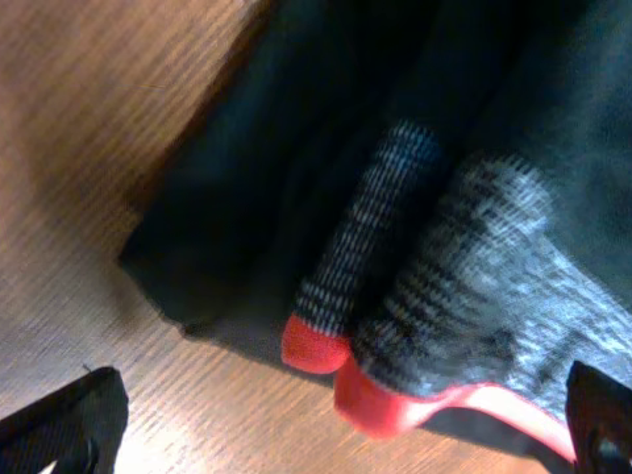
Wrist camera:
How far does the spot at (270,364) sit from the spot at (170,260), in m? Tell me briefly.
Approximately 0.043 m.
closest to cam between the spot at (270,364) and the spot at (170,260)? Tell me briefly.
The spot at (170,260) is closer.
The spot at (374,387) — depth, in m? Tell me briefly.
It's roughly 0.087 m from the lens.
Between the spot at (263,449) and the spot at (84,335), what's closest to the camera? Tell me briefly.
That's the spot at (84,335).
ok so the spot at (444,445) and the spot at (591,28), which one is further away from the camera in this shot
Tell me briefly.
It's the spot at (444,445).
